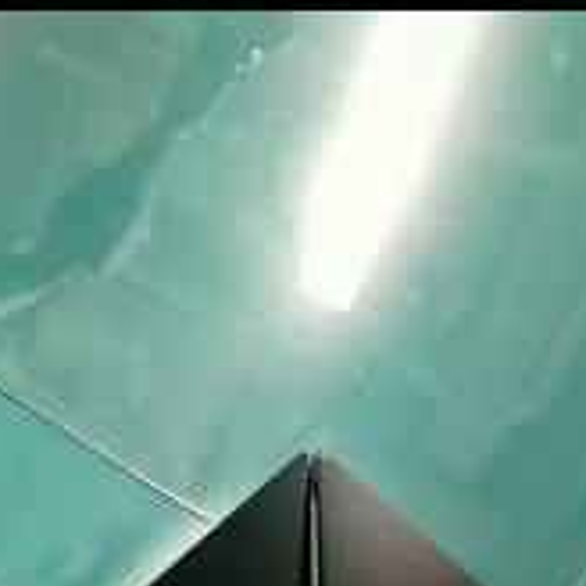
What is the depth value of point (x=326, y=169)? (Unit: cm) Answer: 45cm
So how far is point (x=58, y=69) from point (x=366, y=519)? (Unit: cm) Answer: 44cm
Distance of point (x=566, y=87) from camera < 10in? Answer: nope
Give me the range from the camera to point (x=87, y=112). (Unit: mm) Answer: 502mm
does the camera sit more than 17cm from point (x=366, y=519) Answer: nope
